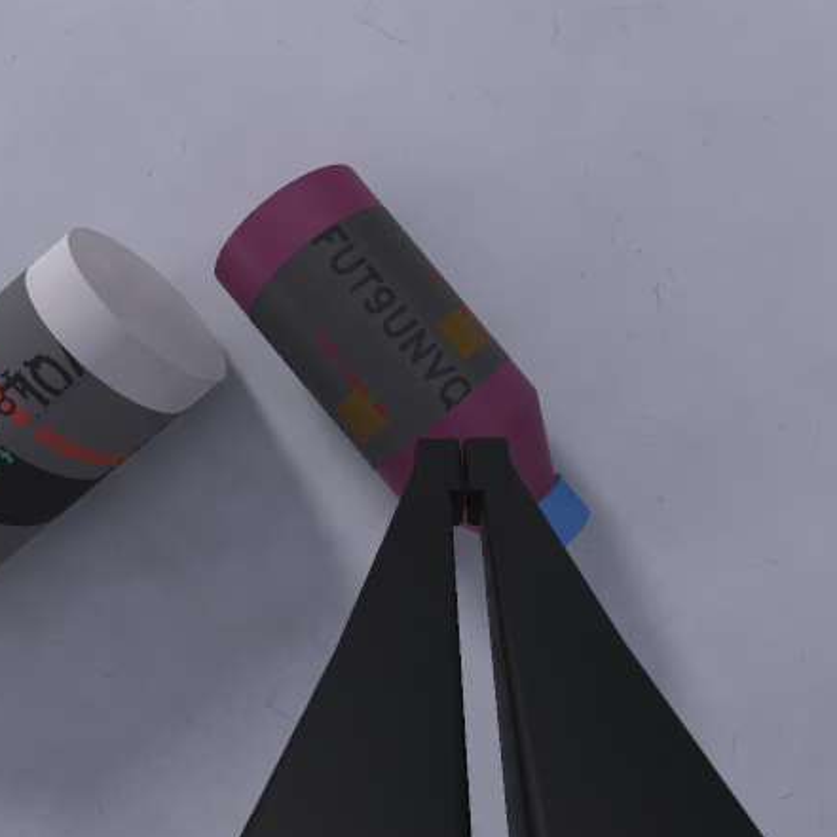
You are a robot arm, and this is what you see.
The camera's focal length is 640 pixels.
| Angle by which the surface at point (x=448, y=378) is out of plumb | 68 deg |
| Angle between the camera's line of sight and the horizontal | 83 deg |
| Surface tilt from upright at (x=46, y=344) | 88 deg |
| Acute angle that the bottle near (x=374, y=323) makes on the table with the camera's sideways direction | 50 deg |
